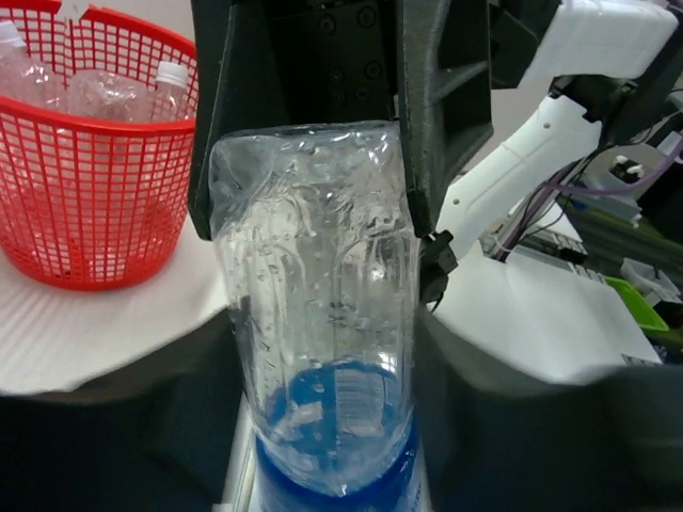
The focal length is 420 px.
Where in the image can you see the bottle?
[315, 266]

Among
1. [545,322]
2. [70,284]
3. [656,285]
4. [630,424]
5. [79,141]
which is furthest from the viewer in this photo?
[656,285]

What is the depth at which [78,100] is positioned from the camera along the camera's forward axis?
34.6 centimetres

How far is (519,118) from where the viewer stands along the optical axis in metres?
0.692

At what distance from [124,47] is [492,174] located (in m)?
0.423

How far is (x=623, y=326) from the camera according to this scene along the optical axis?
0.807 meters

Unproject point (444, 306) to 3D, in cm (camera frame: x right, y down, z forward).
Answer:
(15.2, 6.8, 63.5)

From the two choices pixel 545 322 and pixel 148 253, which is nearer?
pixel 148 253

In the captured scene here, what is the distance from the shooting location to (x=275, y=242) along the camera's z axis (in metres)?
0.108

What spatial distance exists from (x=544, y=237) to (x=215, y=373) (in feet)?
3.324

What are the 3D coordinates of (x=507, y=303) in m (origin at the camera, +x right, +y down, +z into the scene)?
(0.279, 0.071, 0.711)

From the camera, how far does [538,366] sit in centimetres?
61.6

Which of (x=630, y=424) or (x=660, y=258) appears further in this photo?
(x=660, y=258)

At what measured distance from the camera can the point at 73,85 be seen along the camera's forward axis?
1.134 ft

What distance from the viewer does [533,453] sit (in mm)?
30

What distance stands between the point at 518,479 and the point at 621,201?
1576mm

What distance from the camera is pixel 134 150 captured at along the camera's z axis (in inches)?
12.42

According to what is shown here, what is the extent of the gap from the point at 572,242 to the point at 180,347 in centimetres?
108.6
